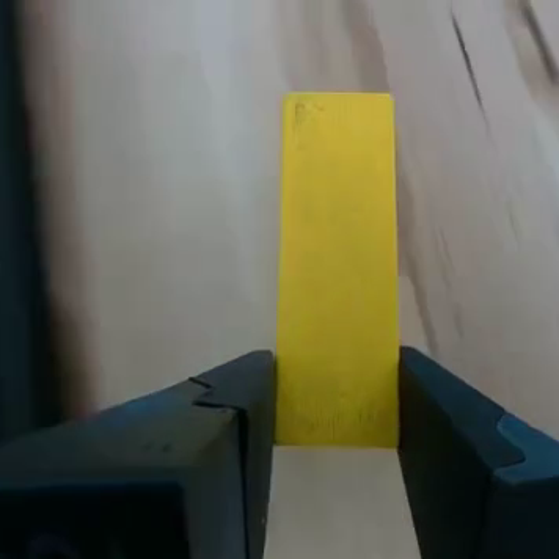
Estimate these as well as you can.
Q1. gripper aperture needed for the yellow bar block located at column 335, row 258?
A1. 2.1 centimetres

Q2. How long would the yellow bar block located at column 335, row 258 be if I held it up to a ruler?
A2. 6.7 centimetres

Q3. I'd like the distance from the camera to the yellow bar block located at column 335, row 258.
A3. 9.1 centimetres

